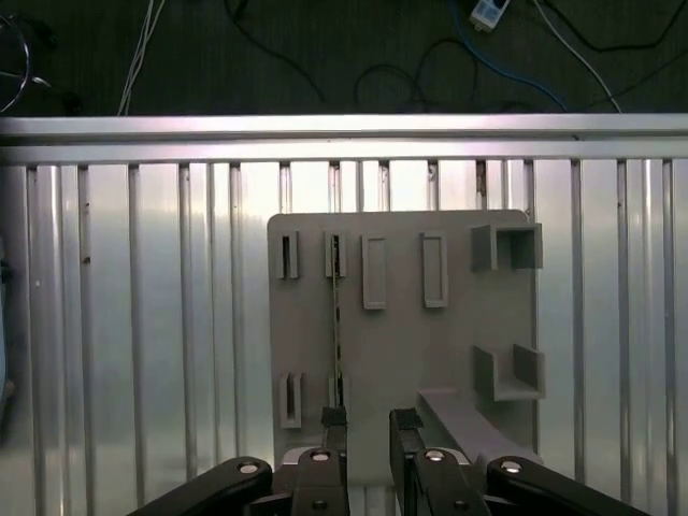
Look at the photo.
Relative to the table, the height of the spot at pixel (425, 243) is 1.6 cm.
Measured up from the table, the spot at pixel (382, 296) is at 1.6 cm.
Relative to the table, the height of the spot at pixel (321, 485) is 24.4 cm.
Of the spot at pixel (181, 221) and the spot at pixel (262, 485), the spot at pixel (262, 485) is higher.
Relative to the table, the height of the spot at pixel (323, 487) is 24.5 cm.
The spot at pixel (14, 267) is 0.0 cm above the table.
